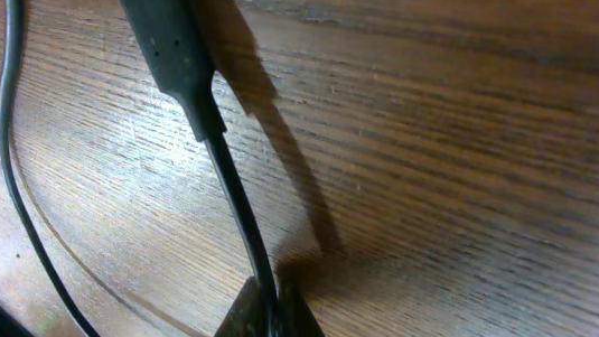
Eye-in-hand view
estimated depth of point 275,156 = 8cm
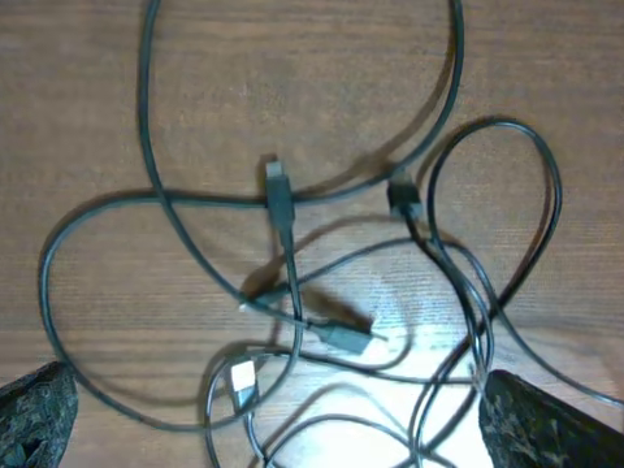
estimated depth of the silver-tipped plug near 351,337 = 22cm
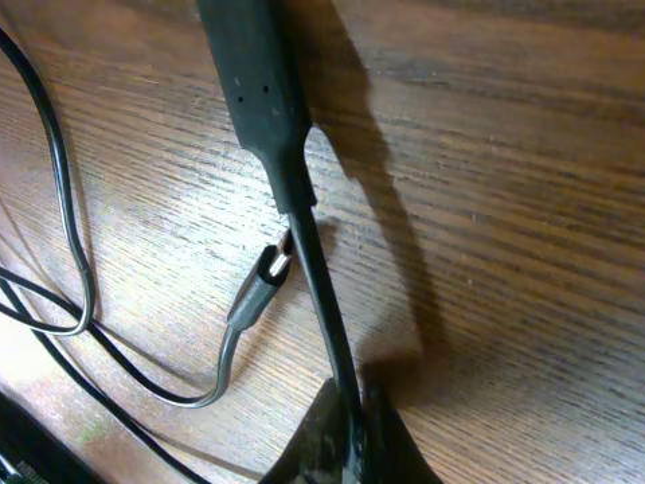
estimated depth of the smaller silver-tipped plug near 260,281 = 10cm
